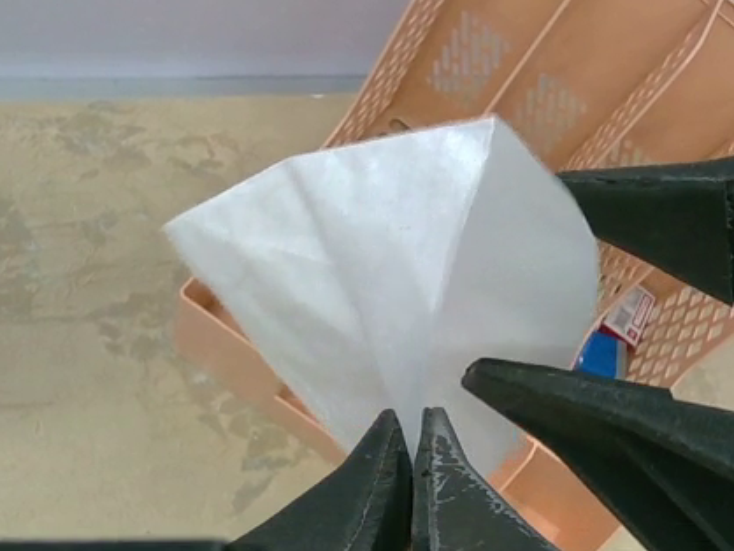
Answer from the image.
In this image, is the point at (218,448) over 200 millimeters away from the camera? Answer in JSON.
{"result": true}

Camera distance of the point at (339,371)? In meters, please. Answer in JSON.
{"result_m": 0.157}

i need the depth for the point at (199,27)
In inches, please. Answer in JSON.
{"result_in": 22.8}

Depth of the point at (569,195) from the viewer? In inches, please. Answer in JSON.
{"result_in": 6.5}

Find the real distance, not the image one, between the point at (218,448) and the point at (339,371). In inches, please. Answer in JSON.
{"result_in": 13.5}

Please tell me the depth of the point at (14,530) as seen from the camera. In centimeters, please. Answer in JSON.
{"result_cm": 41.8}

